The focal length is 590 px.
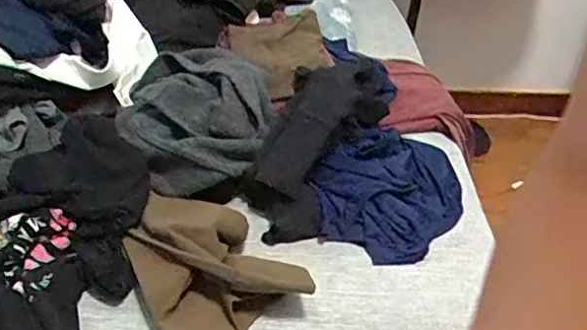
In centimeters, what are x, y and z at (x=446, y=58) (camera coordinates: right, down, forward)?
(42.2, -29.6, 171.6)

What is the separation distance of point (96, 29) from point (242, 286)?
1.949 feet

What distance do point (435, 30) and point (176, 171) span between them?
1095mm

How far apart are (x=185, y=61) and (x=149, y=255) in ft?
1.191

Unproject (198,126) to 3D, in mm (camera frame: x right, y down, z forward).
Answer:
(-135, -54, 822)

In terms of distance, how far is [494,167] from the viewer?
1.748 m

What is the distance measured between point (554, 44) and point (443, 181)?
1140mm

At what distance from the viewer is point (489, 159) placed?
1765mm

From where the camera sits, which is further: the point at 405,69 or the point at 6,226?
the point at 405,69

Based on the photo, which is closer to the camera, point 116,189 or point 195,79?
point 116,189

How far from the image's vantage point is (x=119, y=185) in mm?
764

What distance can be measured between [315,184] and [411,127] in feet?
0.814

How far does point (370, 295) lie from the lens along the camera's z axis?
2.410ft

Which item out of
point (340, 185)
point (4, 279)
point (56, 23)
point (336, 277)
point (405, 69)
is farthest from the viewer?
point (405, 69)

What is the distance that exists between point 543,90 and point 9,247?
160.0 cm

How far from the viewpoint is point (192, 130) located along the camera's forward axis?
81.4cm

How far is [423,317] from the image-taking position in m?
0.704

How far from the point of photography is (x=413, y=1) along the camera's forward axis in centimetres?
160.1

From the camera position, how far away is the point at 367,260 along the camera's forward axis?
0.778 meters

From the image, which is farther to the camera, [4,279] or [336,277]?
[336,277]

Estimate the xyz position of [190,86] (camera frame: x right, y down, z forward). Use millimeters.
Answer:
(-152, -116, 858)

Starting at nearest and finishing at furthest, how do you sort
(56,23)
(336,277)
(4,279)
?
(4,279)
(336,277)
(56,23)

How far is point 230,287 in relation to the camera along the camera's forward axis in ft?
2.202
